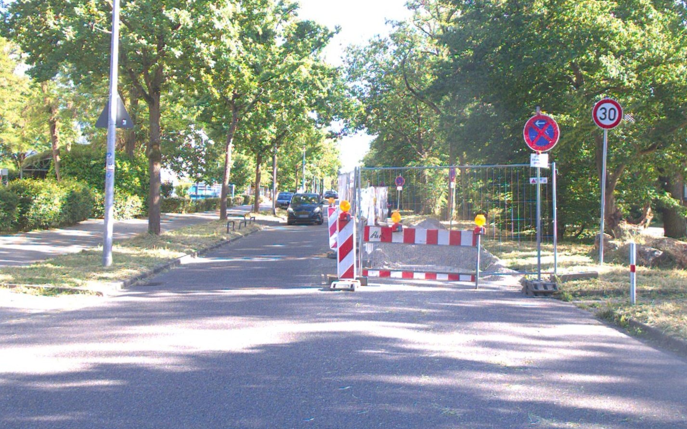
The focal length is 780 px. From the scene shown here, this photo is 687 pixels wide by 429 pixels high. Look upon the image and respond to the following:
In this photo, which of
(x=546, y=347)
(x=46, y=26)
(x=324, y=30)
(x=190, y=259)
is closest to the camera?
(x=546, y=347)

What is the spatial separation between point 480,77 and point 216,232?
1256 centimetres

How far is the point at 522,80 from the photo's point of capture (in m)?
21.4

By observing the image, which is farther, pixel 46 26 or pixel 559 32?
pixel 46 26

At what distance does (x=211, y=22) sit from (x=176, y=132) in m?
25.7

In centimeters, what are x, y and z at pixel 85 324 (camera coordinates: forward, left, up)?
(973, 320, -130)

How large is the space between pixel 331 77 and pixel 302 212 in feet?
23.3

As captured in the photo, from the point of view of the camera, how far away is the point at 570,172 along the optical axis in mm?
26288

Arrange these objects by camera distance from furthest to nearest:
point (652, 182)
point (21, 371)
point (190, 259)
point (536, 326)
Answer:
point (652, 182) → point (190, 259) → point (536, 326) → point (21, 371)

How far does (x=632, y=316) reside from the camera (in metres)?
9.81

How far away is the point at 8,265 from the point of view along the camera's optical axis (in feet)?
52.0

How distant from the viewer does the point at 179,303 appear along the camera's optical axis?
11.6 m

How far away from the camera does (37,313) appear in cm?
1080

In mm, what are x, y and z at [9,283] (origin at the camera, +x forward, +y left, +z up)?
(12843, 5494, -1071)

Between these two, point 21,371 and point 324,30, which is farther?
point 324,30

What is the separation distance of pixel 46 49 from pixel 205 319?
15.8 meters

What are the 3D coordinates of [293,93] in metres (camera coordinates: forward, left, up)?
(38.05, 2.47, 5.66)

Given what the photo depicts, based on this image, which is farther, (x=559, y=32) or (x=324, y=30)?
(x=324, y=30)

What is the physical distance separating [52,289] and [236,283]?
315 cm

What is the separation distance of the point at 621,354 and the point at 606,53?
13.8 m

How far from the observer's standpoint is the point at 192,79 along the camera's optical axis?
2590cm

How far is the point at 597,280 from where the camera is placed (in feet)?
42.9

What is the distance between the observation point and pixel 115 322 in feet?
32.2
